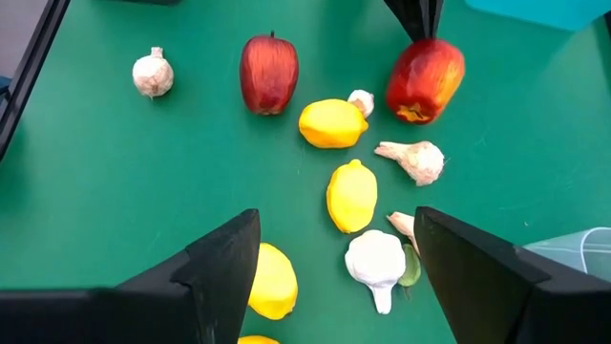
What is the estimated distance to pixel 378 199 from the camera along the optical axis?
342mm

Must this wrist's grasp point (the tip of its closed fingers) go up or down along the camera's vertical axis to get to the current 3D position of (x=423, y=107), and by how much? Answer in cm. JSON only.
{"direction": "up", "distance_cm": 8.6}

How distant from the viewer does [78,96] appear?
1.117 ft

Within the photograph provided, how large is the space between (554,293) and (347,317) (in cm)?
28.1

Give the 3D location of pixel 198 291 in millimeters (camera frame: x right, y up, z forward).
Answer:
(-22, -25, 65)

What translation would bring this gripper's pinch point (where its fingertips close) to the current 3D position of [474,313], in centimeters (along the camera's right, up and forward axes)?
(3.0, -1.5, -3.6)

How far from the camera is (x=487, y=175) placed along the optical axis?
364 mm

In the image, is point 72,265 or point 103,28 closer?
point 72,265

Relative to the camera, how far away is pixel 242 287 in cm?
8.9

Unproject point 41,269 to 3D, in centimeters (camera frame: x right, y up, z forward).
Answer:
(-24.8, -9.2, 29.0)

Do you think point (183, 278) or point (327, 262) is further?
point (327, 262)

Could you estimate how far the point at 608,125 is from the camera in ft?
1.33

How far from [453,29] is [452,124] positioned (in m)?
0.15

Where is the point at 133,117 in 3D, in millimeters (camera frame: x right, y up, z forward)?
(-188, 61, 340)

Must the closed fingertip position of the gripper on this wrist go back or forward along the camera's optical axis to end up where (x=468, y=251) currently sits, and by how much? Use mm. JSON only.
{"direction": "back", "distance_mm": 35}

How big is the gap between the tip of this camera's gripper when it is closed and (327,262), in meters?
0.22

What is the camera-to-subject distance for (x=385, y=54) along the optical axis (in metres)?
0.40

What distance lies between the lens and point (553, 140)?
1.274 ft

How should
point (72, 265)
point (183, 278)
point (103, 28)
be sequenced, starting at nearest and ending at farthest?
point (183, 278), point (72, 265), point (103, 28)

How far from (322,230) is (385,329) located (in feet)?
0.37

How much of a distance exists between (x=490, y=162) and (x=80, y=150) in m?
0.46

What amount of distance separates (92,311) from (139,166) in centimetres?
32.2

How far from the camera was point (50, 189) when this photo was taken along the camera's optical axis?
1.020 feet

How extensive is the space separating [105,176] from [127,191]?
29 mm

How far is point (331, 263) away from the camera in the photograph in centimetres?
31.8

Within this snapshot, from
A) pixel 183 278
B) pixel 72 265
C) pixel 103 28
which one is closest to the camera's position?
pixel 183 278
